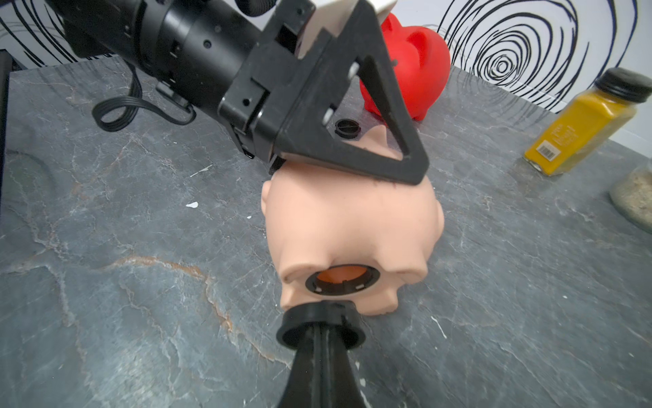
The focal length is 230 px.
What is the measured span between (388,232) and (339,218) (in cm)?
2.6

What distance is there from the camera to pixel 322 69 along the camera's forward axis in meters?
0.09

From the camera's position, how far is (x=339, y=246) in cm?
10.8

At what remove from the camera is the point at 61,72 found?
1.121 ft

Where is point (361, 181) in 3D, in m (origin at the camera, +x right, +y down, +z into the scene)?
(0.021, -0.010, 0.114)

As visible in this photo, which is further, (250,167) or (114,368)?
(250,167)

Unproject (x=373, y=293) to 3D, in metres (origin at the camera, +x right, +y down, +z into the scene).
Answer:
(0.034, 0.052, 0.141)

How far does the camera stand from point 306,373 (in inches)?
2.61

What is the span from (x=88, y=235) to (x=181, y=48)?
178mm

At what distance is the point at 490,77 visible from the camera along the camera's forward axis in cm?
48.7

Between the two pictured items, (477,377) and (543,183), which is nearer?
(477,377)

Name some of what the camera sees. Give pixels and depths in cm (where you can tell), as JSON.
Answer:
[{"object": "spare plug", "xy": [347, 128]}, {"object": "pale pink pig", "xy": [352, 225], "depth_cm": 10.9}, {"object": "black plug", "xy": [300, 331], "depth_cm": 9.0}]

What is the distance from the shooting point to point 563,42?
1.298ft

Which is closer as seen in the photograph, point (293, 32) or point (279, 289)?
point (293, 32)

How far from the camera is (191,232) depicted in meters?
0.20

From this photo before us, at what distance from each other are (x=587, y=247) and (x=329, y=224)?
0.29 meters

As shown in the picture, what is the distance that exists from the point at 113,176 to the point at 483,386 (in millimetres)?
357

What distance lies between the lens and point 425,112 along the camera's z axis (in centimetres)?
33.7
